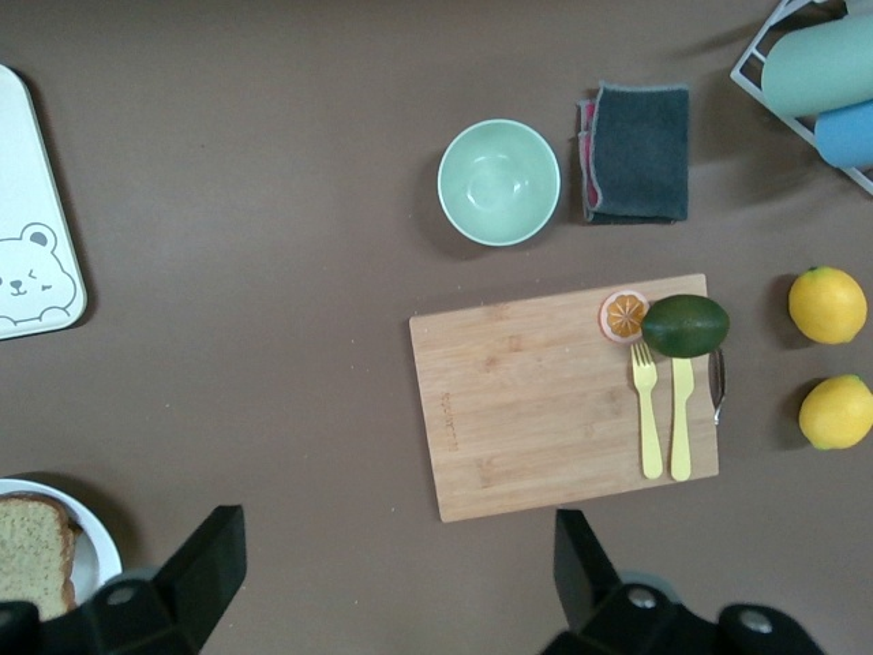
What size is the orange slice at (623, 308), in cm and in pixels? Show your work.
True size ≈ 5.7 cm
Opposite edges: (615, 341), (629, 290)
Size in the image = √((629 − 615)² + (341 − 290)²) = 53 px
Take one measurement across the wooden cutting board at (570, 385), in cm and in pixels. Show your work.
True size ≈ 23.9 cm
Opposite edges: (556, 294), (588, 498)
Size in the image = √((588 − 556)² + (498 − 294)²) = 206 px
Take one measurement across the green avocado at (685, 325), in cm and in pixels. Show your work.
True size ≈ 6.4 cm
Opposite edges: (685, 295), (685, 358)
Size in the image = 358 − 295 = 63 px
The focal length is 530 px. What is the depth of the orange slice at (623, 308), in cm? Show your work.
Depth = focal length × true size ÷ size in the image = 530 × 5.7 ÷ 53 = 57.0 cm
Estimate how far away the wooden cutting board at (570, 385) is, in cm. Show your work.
Depth = focal length × true size ÷ size in the image = 530 × 23.9 ÷ 206 = 61.5 cm
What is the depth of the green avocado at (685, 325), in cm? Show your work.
Depth = focal length × true size ÷ size in the image = 530 × 6.4 ÷ 63 = 53.8 cm
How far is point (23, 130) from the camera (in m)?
0.524
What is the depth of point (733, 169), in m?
0.575
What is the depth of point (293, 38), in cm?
53.2
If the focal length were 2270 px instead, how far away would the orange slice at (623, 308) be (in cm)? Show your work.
Depth = focal length × true size ÷ size in the image = 2270 × 5.7 ÷ 53 = 244.1 cm
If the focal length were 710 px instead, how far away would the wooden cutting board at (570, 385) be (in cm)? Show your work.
Depth = focal length × true size ÷ size in the image = 710 × 23.9 ÷ 206 = 82.4 cm
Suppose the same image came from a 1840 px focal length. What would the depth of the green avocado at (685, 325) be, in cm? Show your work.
Depth = focal length × true size ÷ size in the image = 1840 × 6.4 ÷ 63 = 186.9 cm
